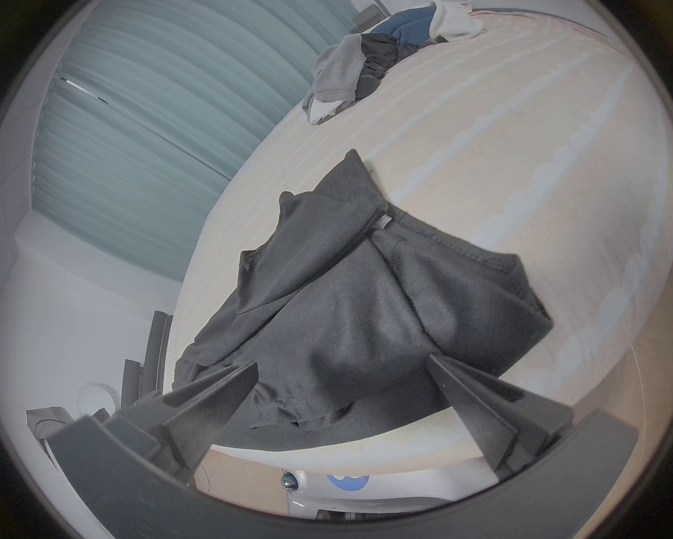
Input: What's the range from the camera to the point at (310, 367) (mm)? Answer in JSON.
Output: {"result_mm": 109}
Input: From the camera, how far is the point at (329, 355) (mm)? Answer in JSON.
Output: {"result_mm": 106}
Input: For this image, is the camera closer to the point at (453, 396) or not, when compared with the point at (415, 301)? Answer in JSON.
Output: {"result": true}
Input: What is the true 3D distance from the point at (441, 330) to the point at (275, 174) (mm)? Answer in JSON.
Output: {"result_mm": 444}
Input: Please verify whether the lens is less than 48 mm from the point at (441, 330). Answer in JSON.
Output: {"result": false}
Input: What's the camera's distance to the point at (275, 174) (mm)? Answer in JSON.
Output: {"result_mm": 391}
